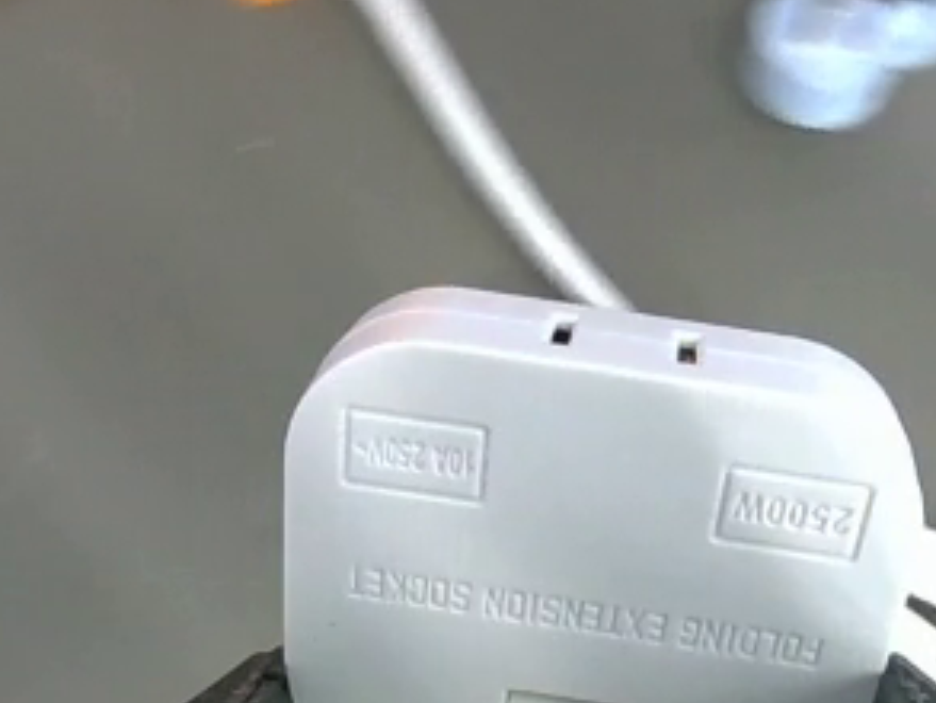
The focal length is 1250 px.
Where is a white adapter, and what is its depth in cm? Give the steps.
Pixel: (598, 548)
Opposite edges: (286, 511), (902, 602)
Size in the image = sqrt((902 - 286)^2 + (602 - 511)^2) = 623 px
Real size ≈ 6.2 cm
Depth = focal length * real size / size in the image = 1250 * 6.2 / 623 = 12.4 cm
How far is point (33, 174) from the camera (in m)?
0.27
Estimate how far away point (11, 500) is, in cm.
27.3
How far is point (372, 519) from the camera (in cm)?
12.4
